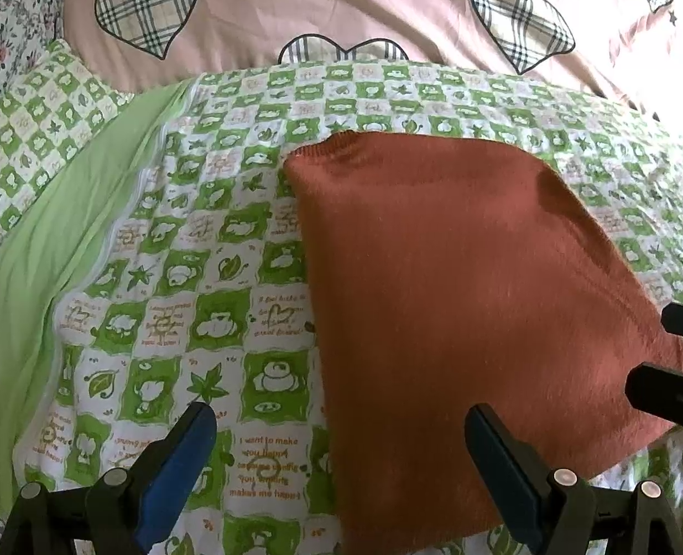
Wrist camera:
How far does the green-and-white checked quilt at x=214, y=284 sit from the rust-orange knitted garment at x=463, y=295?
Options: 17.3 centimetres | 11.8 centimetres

17.3 centimetres

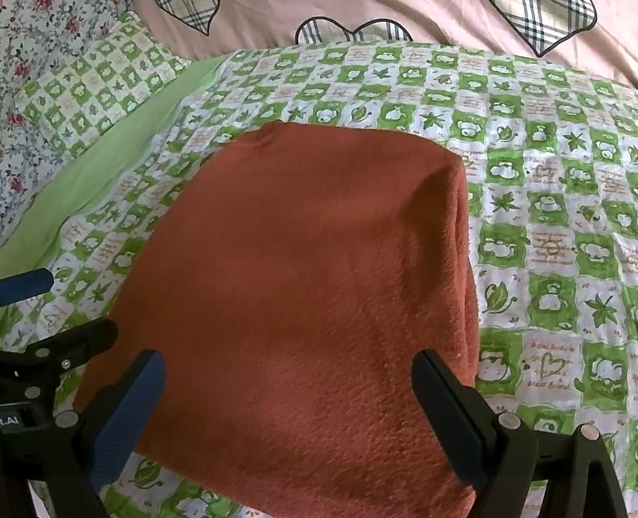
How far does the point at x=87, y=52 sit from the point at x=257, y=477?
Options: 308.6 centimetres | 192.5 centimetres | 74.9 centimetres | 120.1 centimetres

74.9 centimetres

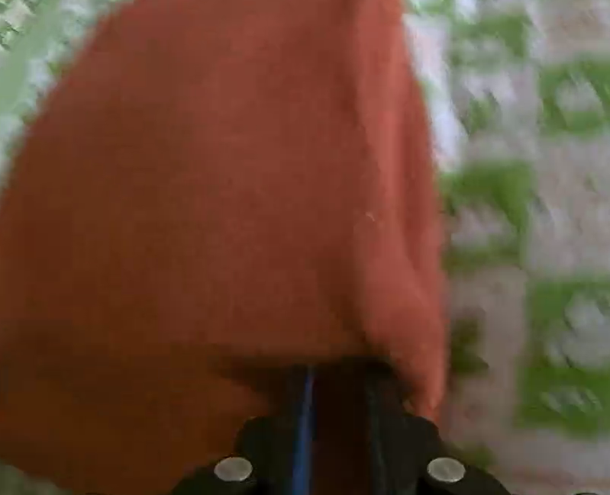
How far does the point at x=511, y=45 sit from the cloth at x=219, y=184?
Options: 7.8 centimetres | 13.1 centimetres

13.1 centimetres

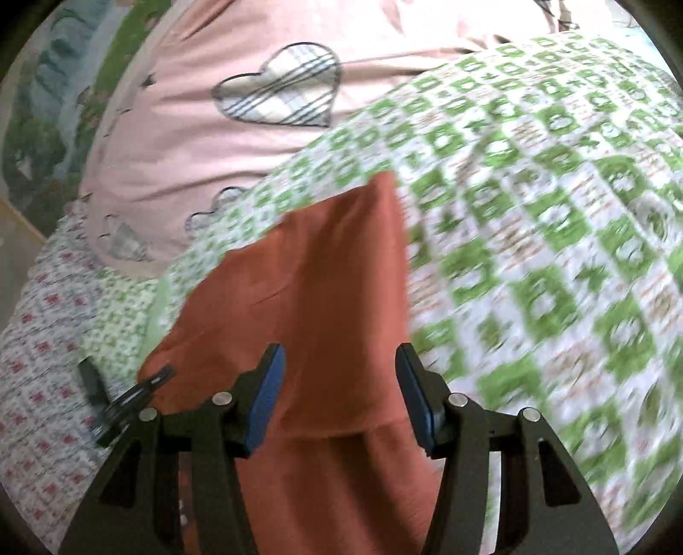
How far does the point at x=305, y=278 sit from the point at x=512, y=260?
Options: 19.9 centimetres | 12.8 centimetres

19.9 centimetres

